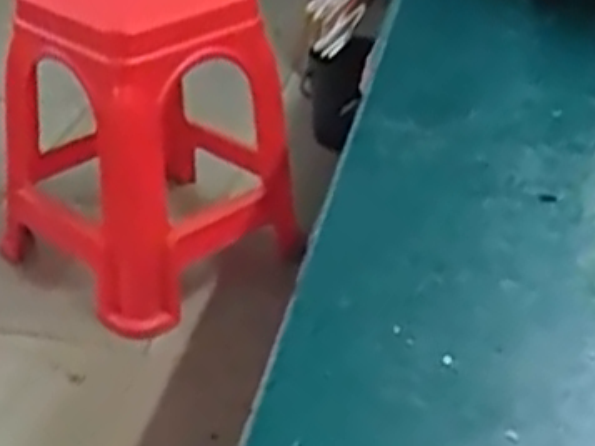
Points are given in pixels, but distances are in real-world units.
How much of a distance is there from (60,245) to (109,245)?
0.122 m

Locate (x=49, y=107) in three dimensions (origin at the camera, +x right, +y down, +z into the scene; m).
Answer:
(-0.429, -0.200, 1.835)

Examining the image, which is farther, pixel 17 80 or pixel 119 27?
pixel 17 80

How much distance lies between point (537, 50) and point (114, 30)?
719 mm

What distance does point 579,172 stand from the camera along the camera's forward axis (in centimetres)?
59.0

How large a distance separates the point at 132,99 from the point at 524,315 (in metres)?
1.010

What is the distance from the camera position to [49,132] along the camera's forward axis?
1.857 metres

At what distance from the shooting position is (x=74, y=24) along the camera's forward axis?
1423 millimetres

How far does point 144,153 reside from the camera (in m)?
1.434

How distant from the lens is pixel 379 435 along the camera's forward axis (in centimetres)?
40.3

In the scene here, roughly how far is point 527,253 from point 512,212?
5.1 cm

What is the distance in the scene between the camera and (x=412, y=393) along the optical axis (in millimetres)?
423

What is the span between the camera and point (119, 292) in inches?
62.03

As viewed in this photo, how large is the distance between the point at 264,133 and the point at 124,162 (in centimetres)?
27.3

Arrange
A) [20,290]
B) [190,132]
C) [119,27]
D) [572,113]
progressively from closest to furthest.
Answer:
[572,113] → [119,27] → [20,290] → [190,132]

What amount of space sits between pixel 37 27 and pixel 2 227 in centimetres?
38.2

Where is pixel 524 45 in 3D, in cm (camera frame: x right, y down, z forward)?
(16.5, -12.9, 77.6)

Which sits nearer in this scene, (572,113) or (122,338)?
(572,113)

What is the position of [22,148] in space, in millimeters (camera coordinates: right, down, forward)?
(-435, -117, 1681)

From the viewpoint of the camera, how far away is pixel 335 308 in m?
0.471

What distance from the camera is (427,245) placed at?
1.720 feet

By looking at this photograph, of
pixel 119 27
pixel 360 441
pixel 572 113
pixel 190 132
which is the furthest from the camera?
pixel 190 132

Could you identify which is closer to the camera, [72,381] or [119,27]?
[119,27]
